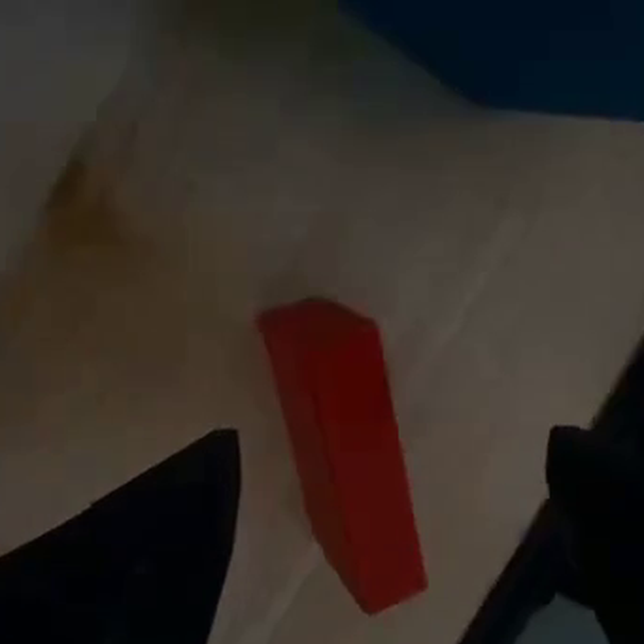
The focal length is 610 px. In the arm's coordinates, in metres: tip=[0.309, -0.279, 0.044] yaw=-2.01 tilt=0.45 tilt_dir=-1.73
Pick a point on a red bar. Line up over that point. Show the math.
Red bar: at (342, 450)
Going straight down, the gripper lands at: (372, 432)
Error right in the image ≈ -0.005 m
Error up in the image ≈ -0.003 m
Image right, in the arm's axes = (cos(yaw), sin(yaw)) = (cos(-2.01), sin(-2.01)) = (-0.425, -0.905)
Image up, in the arm's axes = (-sin(yaw), cos(yaw)) = (0.905, -0.425)
Move = error right * image right + error up * image up = -0.005 * (-0.425, -0.905) + (-0.003) * (0.905, -0.425) = (-0.001, 0.006) m
Goal = tip + move = (0.309, -0.279) + (-0.001, 0.006) = (0.308, -0.273) m
Length of the move = sqrt((-0.001)^2 + 0.006^2) = 0.006 m
Already lined up (within 0.02 m)? 0.006 < 0.02, so yes
